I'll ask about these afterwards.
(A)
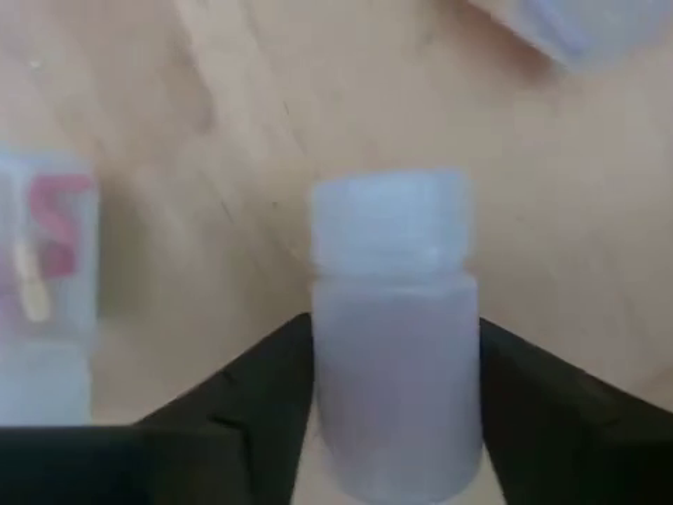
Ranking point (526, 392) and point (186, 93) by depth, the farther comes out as point (186, 93).
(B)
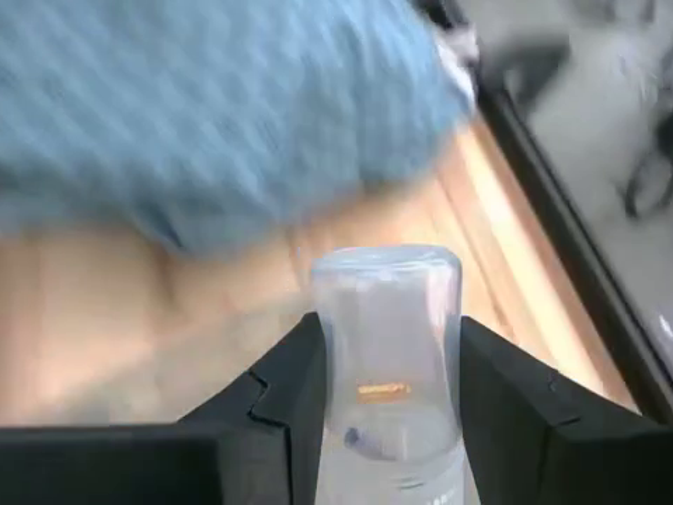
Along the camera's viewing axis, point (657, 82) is 2.372 m out.
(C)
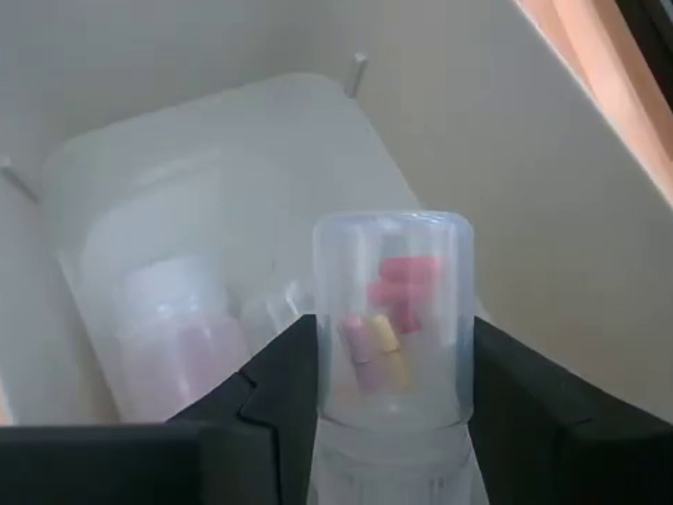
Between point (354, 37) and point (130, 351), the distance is 0.131 m.
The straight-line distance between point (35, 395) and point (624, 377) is 0.139 m.
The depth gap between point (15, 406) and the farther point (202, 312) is 0.043 m.
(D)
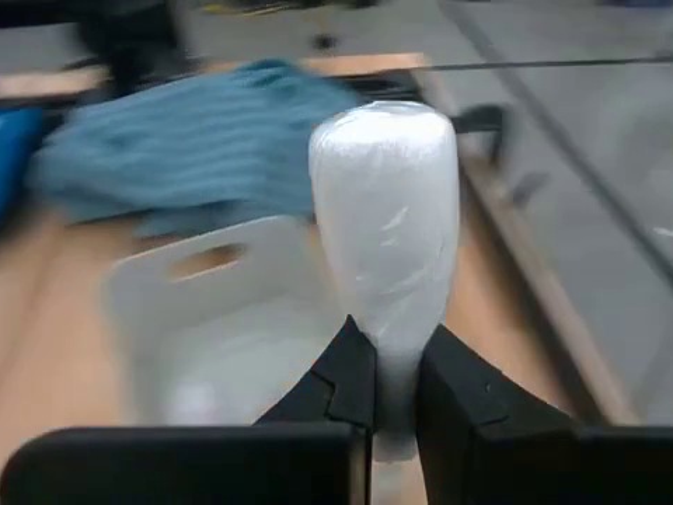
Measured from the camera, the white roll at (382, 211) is 0.087 m away.
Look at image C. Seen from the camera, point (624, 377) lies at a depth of 0.114 m.
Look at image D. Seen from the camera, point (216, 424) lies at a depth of 0.303 m.
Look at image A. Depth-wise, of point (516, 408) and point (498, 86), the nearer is point (516, 408).
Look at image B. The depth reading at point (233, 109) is 0.169 m.
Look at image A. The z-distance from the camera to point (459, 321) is 0.087 m.
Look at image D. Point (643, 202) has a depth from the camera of 1.809 m.
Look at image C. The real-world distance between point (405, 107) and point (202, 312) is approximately 0.099 m.
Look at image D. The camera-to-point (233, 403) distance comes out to 0.313 m.
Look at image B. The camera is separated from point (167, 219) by 0.201 m.
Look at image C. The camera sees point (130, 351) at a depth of 0.128 m.
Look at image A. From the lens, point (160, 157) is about 0.104 m away.
